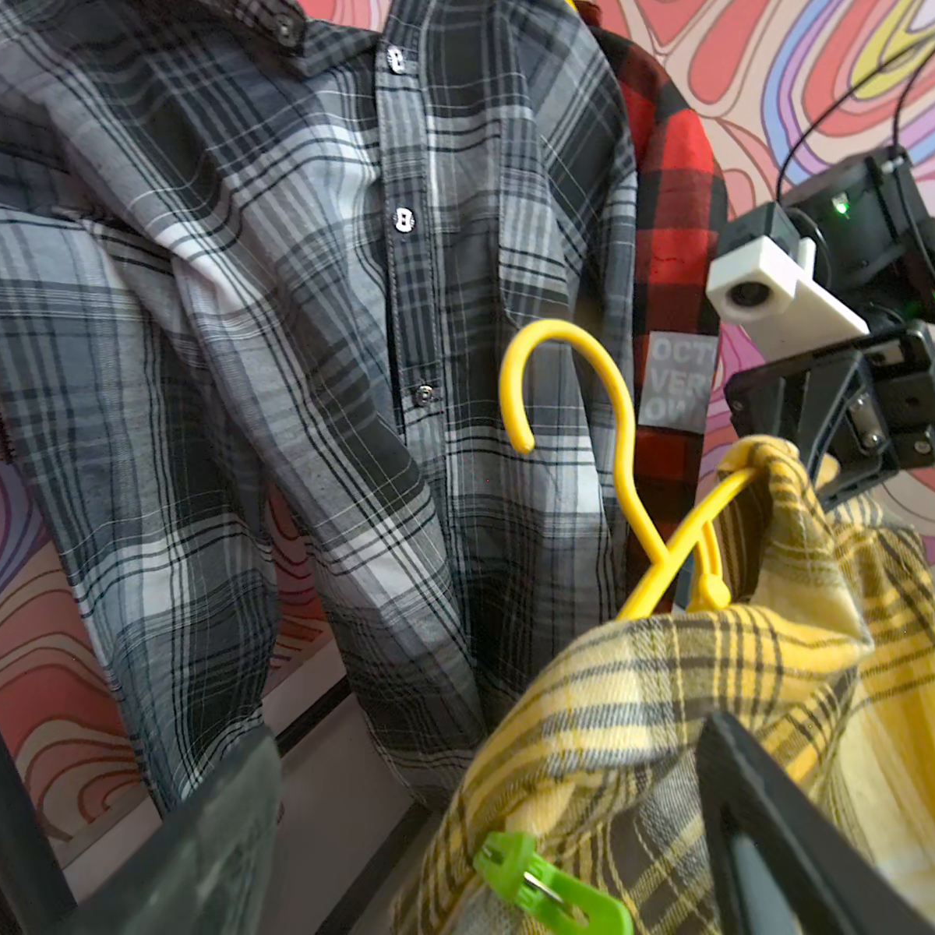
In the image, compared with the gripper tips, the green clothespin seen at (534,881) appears lower.
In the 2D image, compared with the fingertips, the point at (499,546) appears higher.
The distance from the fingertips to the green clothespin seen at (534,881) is 4.4 centimeters.
